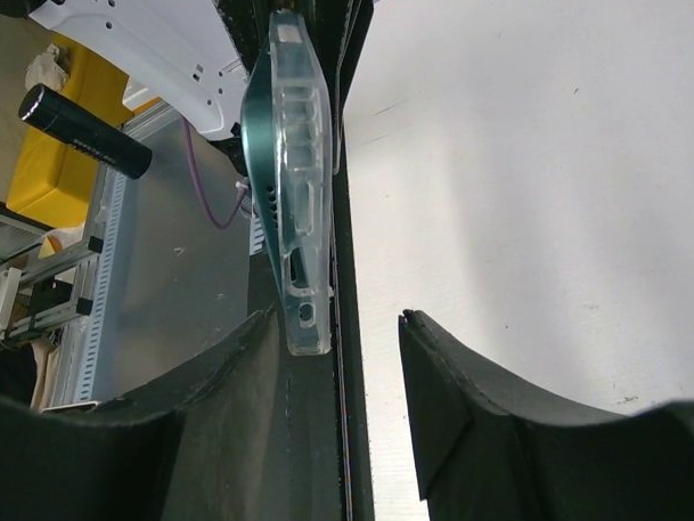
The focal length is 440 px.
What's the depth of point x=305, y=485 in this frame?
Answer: Around 450 mm.
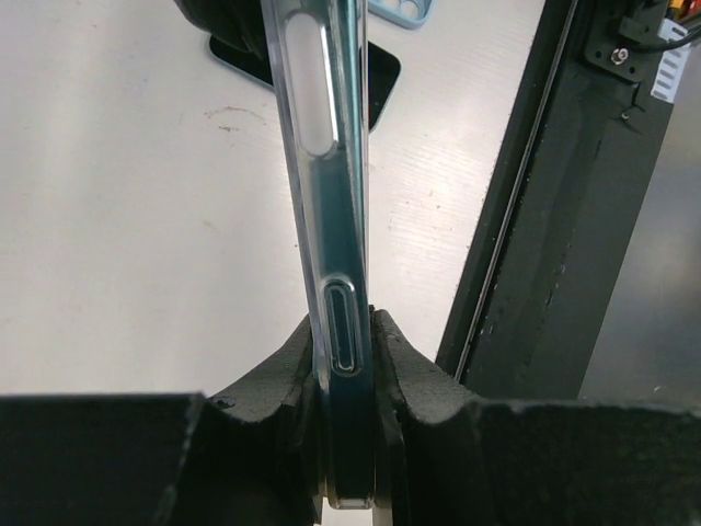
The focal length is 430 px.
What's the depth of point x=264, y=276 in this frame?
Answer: Around 364 mm.
